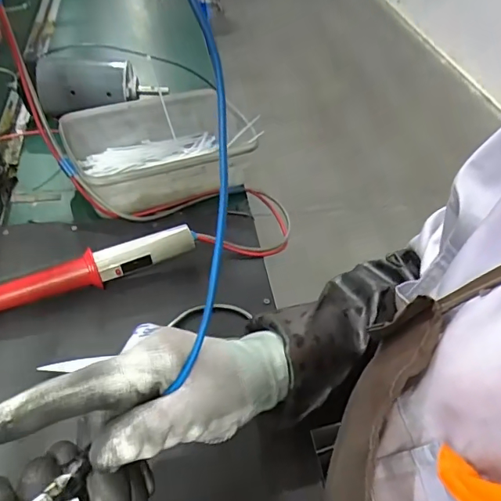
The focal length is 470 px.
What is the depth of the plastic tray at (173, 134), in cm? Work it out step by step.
Opposite edges: (77, 168), (261, 130)
True span ≈ 24.2 cm
Span in the image = sqrt((261 - 77)^2 + (168 - 130)^2) = 188 px
Distance = focal length * true span / span in the image = 470 * 24.2 / 188 = 60.5 cm
